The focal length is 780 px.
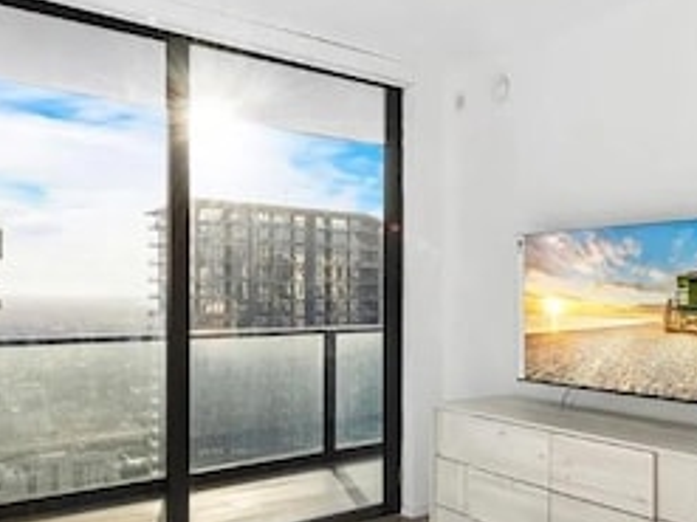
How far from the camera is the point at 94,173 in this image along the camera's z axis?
11.8 ft

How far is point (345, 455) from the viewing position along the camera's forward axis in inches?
173

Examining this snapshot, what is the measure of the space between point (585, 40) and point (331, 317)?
190 cm

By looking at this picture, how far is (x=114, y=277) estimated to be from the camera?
3.64m

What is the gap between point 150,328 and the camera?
371cm

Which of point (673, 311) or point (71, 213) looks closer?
point (673, 311)

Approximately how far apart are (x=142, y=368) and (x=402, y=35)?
77.6 inches

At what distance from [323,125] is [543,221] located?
1261 mm

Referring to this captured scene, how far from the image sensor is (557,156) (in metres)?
3.63

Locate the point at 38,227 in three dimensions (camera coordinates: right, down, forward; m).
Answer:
(-1.19, -0.13, 3.49)

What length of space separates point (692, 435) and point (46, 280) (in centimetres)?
265

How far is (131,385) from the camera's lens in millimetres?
3692

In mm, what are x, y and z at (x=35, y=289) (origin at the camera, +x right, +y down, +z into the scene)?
(-1207, 123, 3507)

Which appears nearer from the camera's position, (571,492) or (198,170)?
(571,492)

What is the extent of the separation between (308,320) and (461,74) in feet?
5.14

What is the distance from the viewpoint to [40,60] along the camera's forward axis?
11.6 ft

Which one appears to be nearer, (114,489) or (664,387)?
(664,387)

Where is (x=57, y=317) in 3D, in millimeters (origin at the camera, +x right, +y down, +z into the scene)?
(-1143, 241, 3561)

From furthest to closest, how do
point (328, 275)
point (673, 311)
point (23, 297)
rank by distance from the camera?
point (328, 275) → point (23, 297) → point (673, 311)

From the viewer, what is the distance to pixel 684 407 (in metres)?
2.96

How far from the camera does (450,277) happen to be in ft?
14.5

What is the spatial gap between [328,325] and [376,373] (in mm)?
395

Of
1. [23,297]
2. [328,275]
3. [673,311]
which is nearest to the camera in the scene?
[673,311]
